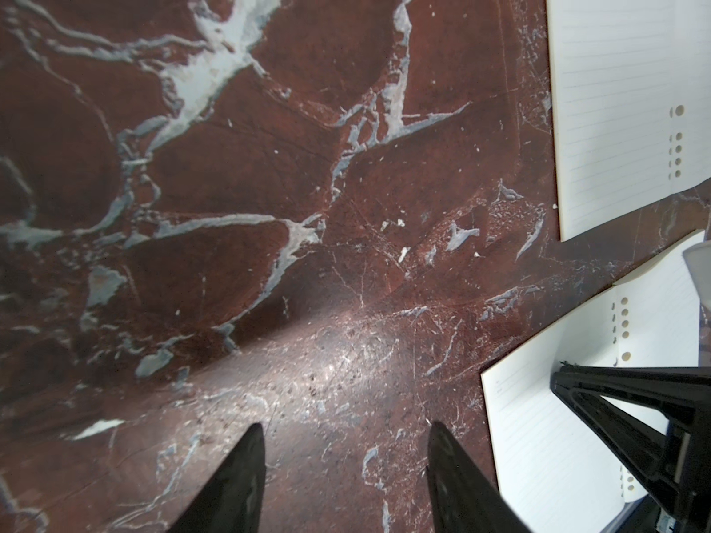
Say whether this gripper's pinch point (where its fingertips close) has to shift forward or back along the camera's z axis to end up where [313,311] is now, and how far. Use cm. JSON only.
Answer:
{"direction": "forward", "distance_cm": 4.2}

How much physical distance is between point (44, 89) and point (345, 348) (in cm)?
14.0

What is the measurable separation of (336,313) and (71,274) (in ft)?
0.326

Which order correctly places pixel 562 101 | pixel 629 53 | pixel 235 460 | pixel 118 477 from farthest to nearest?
pixel 629 53
pixel 562 101
pixel 118 477
pixel 235 460

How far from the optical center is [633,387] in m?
0.178

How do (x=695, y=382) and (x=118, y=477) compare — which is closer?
(x=118, y=477)

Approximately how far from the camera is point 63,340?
98mm

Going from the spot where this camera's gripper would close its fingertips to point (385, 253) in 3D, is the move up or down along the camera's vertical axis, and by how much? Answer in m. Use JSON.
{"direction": "up", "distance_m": 0.056}

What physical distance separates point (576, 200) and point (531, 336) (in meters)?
0.094

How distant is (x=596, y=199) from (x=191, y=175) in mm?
261

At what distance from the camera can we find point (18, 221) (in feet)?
0.295

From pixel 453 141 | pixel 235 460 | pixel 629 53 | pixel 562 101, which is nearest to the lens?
pixel 235 460

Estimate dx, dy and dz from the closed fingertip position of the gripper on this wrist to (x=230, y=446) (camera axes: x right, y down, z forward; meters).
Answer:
(-0.051, 0.023, 0.032)

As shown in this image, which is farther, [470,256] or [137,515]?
[470,256]

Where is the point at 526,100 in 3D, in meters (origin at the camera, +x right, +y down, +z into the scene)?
(0.102, -0.093, 0.182)

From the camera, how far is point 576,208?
21.3 cm

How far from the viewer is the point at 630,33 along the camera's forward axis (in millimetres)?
216

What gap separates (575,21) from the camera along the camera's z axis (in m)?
0.191

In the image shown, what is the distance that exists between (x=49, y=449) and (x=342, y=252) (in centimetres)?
12.6

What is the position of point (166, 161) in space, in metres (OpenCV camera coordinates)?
(-0.069, -0.036, 0.106)

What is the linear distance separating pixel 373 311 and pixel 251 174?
3.24 inches

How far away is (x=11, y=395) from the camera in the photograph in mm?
94

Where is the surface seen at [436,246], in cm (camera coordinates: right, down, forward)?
(4.4, -1.0, 16.4)

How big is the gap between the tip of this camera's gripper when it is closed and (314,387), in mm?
49

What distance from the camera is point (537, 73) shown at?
0.602ft

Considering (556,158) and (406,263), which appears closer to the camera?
(406,263)

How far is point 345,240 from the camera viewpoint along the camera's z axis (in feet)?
0.460
